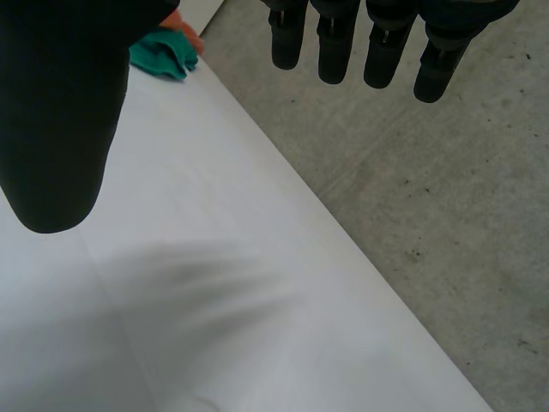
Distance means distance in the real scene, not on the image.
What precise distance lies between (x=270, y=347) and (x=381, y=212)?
45.4cm

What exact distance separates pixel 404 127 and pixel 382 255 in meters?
0.250

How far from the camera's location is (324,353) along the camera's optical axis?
31.7cm

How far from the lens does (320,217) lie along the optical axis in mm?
625

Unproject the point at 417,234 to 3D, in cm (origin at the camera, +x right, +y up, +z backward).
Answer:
(27.0, -5.8, -62.3)

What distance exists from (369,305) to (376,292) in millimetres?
69

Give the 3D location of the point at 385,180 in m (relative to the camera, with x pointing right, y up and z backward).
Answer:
(0.222, 0.044, -0.659)

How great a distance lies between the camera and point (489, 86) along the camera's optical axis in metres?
0.576

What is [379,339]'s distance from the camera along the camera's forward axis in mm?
425

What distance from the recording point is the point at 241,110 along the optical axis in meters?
0.812

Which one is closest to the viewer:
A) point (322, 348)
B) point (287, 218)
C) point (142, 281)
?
point (142, 281)

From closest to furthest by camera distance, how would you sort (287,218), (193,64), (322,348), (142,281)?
(142,281) → (322,348) → (287,218) → (193,64)

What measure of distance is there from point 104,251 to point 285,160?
0.562m

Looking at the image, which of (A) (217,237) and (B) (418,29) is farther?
(B) (418,29)

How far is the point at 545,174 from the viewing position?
0.532 metres

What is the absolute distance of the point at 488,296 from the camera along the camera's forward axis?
56.0 cm

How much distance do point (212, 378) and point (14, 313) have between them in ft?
0.386

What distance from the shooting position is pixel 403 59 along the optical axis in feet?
2.140

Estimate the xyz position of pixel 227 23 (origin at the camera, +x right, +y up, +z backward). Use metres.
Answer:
(-0.116, 0.477, -0.893)

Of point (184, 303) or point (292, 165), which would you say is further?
point (292, 165)

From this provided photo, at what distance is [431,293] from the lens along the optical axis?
1.982ft

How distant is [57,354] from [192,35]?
2.203ft
